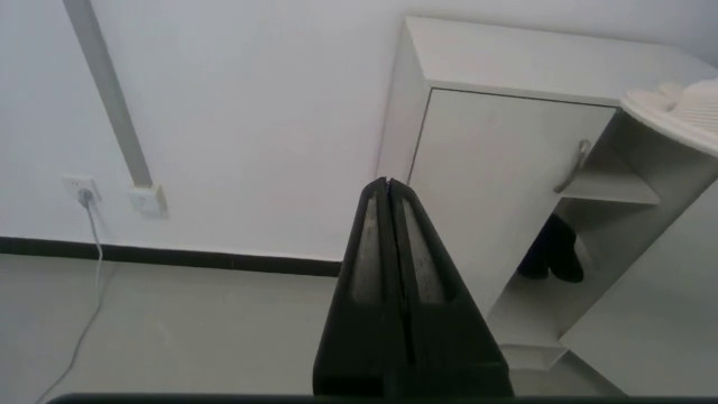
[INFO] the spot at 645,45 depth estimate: 610 millimeters.
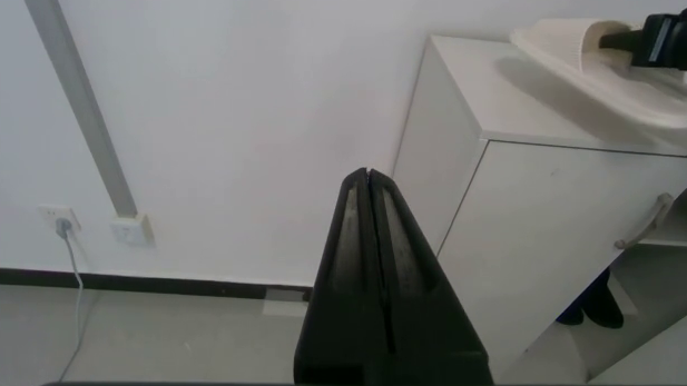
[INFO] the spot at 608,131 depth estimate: 332 millimeters.
